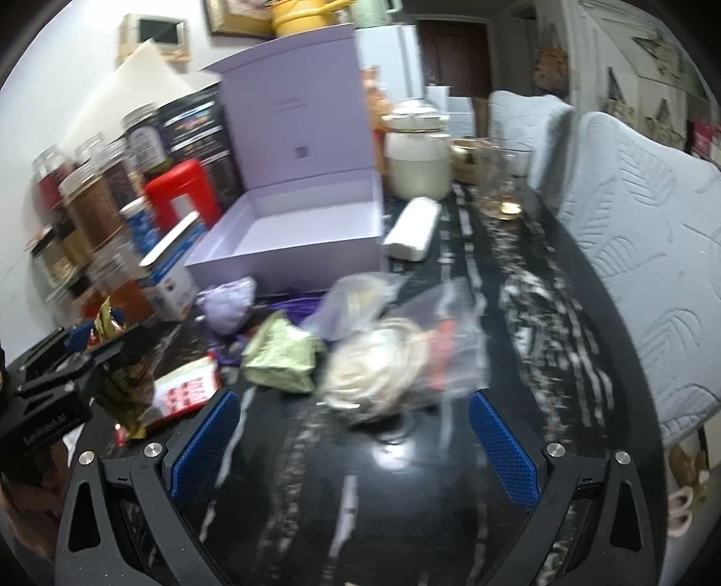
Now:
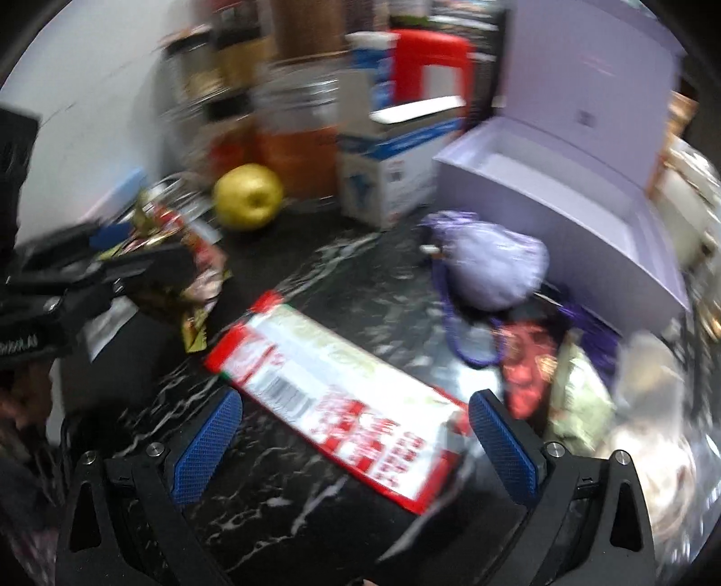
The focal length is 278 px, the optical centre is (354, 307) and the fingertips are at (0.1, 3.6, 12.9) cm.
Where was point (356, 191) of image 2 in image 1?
[159, 306]
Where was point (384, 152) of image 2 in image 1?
[156, 279]
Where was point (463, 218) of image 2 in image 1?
[207, 291]
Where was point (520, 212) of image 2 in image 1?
[234, 267]
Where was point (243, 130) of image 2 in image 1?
[94, 296]
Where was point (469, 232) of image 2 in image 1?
[207, 298]
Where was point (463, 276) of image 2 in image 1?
[211, 323]
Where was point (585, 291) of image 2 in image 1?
[304, 281]
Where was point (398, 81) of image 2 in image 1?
[161, 221]
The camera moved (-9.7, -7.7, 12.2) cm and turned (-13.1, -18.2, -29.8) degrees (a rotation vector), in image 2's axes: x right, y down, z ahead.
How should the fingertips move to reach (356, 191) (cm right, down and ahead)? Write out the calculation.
Same point in image 1: (159, 306)
Lens distortion: too large to triangulate
Depth by eye ≈ 19.1 cm
Right of the camera ≈ 0.1 cm
Down from the camera ≈ -8.5 cm
From the fingertips = (right, down, depth) - fingertips = (0.1, -8.5, 19.1) - (0.1, 3.6, 12.9) = (0.0, -12.1, 6.2) cm
Between the fingers? no
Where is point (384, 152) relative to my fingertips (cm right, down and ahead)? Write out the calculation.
Same point in image 1: (156, 279)
Lens distortion: too large to triangulate
Depth by eye ≈ 15.2 cm
Right of the camera ≈ 1.8 cm
Down from the camera ≈ -9.6 cm
From the fingertips = (right, down, depth) - fingertips = (1.8, -9.6, 15.2) - (0.1, 3.6, 12.9) = (1.7, -13.2, 2.3) cm
Between the fingers? no
